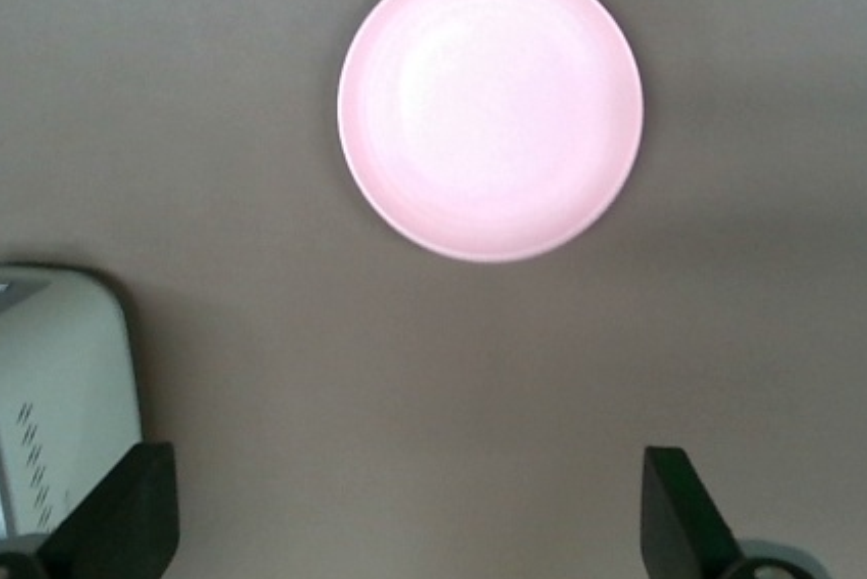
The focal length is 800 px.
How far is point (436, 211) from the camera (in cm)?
54.6
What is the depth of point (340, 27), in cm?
53.5
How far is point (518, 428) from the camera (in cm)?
58.8
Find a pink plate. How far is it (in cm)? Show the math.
Location: (489, 95)
Endpoints: (338, 109), (641, 109)
Span in the image = 641 - 338 = 303 px
Actual span ≈ 20.1 cm
Distance from the camera = focal length × actual span / span in the image = 800 × 20.1 / 303 = 53.1 cm
